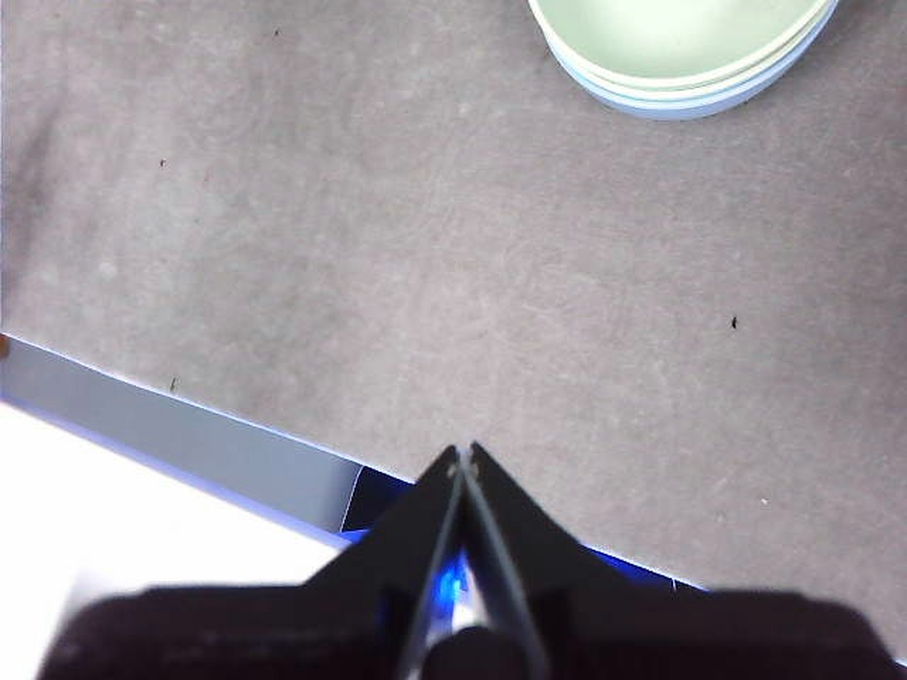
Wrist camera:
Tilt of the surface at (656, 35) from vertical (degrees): 82
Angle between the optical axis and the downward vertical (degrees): 21
